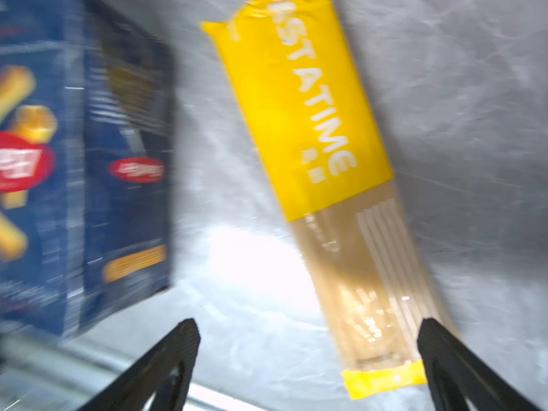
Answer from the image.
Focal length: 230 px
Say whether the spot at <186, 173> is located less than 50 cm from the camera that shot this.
yes

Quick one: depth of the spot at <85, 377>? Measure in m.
0.254 m

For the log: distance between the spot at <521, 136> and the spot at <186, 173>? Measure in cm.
25.5 cm

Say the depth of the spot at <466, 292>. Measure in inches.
6.1 in

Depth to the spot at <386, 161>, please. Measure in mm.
140 mm

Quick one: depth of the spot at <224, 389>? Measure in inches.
8.5 in

